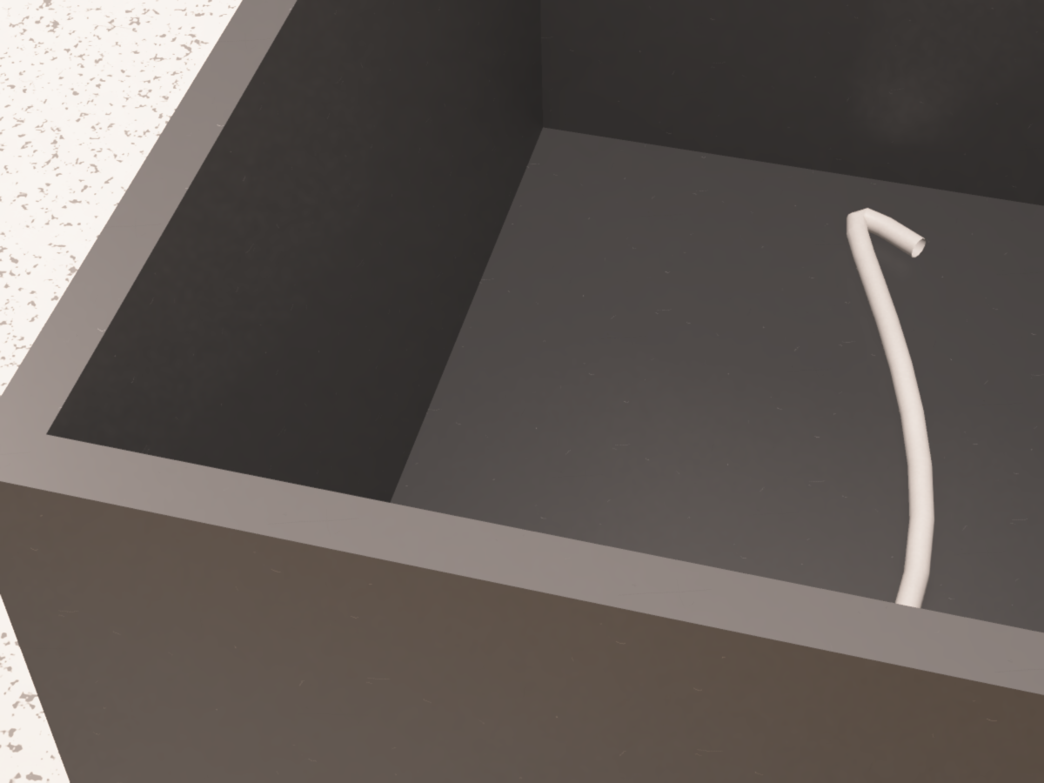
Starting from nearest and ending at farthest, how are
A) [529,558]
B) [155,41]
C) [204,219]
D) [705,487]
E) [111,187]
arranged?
[529,558]
[204,219]
[705,487]
[111,187]
[155,41]

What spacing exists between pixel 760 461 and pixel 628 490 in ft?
0.12

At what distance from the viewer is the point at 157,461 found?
0.28 meters

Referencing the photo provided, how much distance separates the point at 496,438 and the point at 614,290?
0.209 ft

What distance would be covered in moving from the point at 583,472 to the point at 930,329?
0.11 m

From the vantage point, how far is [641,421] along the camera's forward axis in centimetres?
51.0

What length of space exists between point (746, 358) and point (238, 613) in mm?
259

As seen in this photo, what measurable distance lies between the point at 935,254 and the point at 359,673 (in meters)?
0.30

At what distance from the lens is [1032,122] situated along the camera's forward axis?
1.782 feet

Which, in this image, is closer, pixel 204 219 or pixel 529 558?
pixel 529 558

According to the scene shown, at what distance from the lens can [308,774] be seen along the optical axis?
0.32 metres

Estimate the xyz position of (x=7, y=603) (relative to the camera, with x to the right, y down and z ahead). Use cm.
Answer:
(-8.2, 3.4, 30.7)

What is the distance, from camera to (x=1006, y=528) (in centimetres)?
48.3

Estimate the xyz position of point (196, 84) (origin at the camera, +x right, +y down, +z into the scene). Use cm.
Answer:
(-5.8, -5.4, 34.4)

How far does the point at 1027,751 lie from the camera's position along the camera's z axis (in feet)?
0.86

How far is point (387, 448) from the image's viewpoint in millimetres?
482

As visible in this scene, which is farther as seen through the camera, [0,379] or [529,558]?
[0,379]

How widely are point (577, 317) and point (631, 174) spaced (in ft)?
0.20

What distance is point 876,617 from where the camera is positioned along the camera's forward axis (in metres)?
0.26

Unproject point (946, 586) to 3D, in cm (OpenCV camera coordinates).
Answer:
(10.3, 4.8, 47.2)

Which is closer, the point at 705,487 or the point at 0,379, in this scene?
the point at 705,487

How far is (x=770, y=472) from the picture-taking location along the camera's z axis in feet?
1.63

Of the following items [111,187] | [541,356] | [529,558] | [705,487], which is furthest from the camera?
[111,187]
